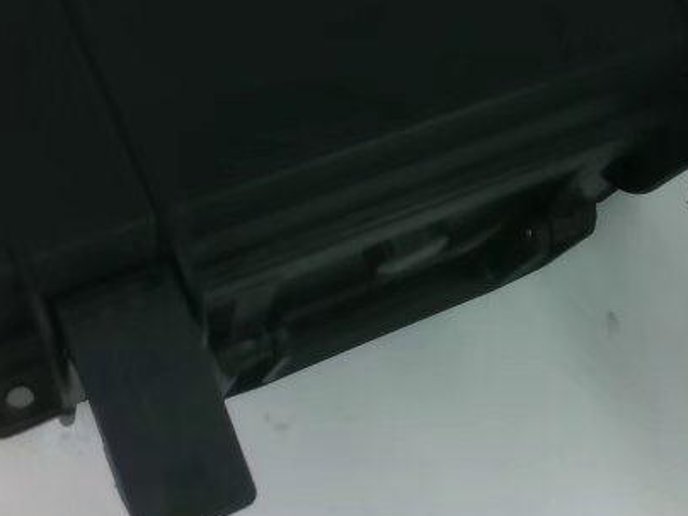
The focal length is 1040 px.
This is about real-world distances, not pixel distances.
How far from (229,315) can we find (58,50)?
76mm

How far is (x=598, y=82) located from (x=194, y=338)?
0.108 m

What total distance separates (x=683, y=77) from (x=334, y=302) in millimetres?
110

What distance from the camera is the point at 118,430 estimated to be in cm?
19.4

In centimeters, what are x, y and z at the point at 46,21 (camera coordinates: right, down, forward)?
(-6.3, -5.0, 21.8)

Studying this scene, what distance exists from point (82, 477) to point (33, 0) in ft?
0.485

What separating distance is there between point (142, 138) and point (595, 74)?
102mm

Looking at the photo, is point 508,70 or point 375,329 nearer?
point 508,70

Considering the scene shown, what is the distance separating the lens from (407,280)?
305mm

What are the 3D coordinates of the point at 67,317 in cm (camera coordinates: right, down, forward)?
(-5.2, 1.1, 19.6)

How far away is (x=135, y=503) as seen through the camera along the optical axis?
0.633 ft

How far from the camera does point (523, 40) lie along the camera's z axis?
0.766ft

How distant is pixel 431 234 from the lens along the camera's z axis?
10.27 inches

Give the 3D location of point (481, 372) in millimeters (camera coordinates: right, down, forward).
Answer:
(43, 36, 331)

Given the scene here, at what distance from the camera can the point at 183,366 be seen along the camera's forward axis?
19.8 cm

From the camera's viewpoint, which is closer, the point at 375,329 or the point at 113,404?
the point at 113,404

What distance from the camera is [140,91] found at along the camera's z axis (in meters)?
0.214

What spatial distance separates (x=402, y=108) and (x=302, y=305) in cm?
8.2

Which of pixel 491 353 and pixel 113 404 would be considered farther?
pixel 491 353

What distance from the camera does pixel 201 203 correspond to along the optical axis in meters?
0.207

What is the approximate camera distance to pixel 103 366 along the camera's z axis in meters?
0.195
